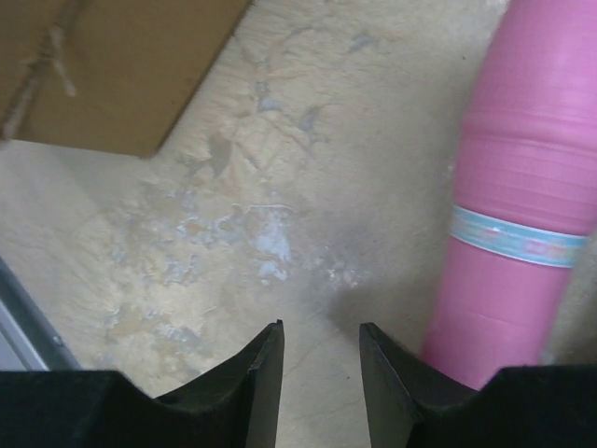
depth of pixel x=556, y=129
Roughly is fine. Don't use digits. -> Nine centimetres.
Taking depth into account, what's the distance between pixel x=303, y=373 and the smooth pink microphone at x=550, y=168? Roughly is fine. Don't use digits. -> Thirteen centimetres.
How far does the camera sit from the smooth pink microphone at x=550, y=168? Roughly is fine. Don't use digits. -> Nine centimetres.
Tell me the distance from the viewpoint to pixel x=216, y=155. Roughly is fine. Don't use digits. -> Twenty centimetres.
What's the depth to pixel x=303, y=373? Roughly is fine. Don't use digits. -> Eighteen centimetres.
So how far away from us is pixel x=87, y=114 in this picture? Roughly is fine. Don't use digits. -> Seventeen centimetres.
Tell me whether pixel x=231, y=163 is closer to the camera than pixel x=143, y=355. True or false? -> True.
